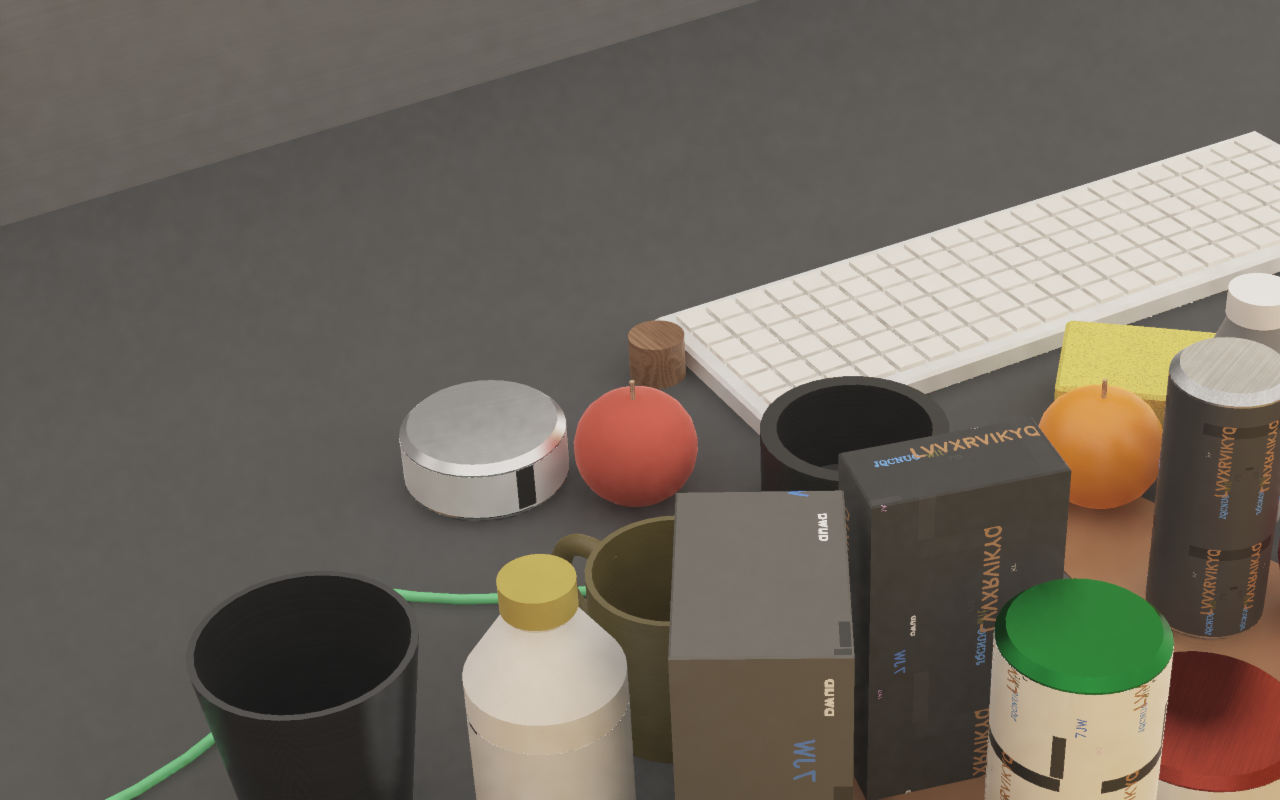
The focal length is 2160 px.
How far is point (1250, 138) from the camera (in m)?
1.358
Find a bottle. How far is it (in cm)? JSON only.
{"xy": [547, 694], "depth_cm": 80.4}
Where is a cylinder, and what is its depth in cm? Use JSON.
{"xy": [657, 354], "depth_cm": 116.7}
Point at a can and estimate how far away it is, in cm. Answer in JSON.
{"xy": [484, 450], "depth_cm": 107.6}
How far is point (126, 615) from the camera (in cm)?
103.5
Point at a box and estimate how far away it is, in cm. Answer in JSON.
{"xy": [761, 647], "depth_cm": 75.8}
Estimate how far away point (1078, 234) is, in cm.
126.6
